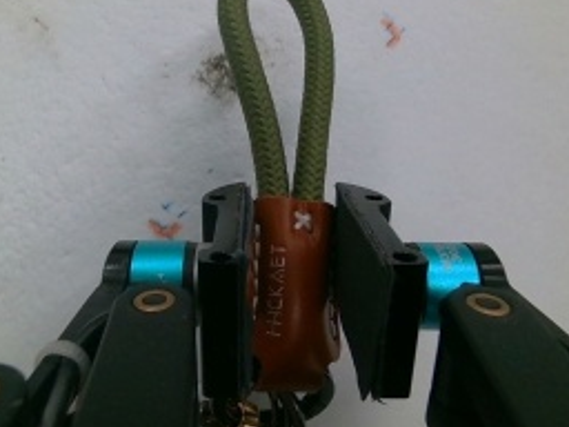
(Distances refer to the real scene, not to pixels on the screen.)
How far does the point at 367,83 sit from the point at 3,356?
0.434ft

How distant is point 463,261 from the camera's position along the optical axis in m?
0.08

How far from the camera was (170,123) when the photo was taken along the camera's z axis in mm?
144

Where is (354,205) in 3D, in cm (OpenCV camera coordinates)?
(1.3, -0.2, 9.4)

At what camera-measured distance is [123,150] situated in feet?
0.46

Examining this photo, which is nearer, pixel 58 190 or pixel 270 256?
pixel 270 256

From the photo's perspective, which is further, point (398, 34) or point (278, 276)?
point (398, 34)

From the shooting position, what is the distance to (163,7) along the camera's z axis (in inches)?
6.13

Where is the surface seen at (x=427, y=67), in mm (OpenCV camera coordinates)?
(47, -48, 161)

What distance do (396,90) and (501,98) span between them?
34 mm

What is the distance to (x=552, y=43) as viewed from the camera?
0.17m

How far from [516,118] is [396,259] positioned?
0.10 metres

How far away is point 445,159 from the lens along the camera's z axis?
5.97 inches

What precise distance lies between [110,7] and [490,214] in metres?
0.14

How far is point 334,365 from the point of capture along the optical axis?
12.5 centimetres

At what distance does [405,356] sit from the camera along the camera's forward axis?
80 millimetres

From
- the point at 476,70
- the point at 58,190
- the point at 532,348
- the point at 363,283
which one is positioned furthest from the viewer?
the point at 476,70

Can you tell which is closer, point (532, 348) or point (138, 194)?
point (532, 348)

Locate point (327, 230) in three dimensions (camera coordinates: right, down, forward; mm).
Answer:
(9, 3, 100)

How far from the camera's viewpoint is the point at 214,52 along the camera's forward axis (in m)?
0.15

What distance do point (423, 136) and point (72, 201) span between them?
107mm

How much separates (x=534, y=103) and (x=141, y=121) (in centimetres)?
12.6

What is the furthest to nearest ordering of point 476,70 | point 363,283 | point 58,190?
point 476,70
point 58,190
point 363,283
